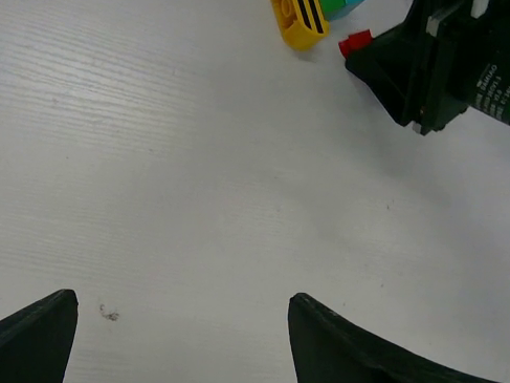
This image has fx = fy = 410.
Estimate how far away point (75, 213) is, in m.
0.305
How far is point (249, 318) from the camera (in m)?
0.338
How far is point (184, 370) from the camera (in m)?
0.333
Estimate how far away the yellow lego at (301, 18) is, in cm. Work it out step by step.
Real size ≈ 3.5 cm
Opposite edges: (279, 25), (323, 12)
Size in pixels = sqrt((323 - 279)^2 + (25 - 12)^2) = 46 px
Distance from the camera = focal length * real size / size in pixels = 410 * 3.5 / 46 = 31.2 cm
